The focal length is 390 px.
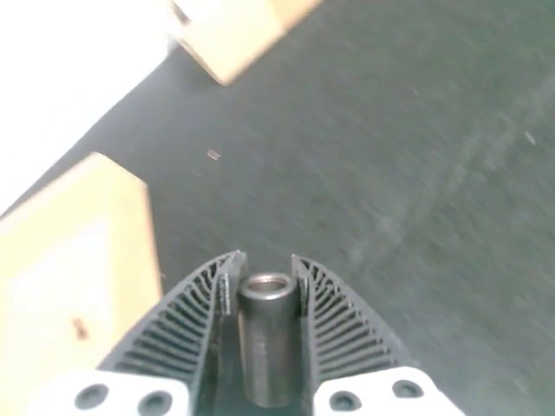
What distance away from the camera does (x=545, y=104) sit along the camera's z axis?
0.582 feet

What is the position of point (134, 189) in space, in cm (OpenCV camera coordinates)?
(-10.0, -0.9, 28.7)

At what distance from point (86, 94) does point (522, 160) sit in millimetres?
351

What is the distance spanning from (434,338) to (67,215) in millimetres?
260

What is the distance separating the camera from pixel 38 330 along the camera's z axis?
28.4cm

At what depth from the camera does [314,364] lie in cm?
8.5

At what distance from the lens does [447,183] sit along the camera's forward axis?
0.610ft

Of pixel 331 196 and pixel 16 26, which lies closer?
pixel 331 196

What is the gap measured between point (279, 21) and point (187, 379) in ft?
0.879

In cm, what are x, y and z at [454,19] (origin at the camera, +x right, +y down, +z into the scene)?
(10.2, -10.2, 22.1)

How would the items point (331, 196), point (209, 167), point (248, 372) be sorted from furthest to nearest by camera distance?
point (209, 167)
point (331, 196)
point (248, 372)

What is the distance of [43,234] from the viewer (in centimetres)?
30.4

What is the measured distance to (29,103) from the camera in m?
0.351

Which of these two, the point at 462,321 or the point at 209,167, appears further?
the point at 209,167

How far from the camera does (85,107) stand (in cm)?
37.4

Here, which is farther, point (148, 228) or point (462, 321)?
point (148, 228)

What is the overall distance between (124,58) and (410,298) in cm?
32.0

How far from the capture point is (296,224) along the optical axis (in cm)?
21.9

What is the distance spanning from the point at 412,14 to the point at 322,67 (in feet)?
0.200

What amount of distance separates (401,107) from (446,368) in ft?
0.432

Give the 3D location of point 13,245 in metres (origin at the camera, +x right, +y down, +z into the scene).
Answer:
(-0.199, 0.034, 0.304)

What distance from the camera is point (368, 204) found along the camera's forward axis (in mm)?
202

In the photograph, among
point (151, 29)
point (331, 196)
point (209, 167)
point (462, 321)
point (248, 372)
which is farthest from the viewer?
point (151, 29)
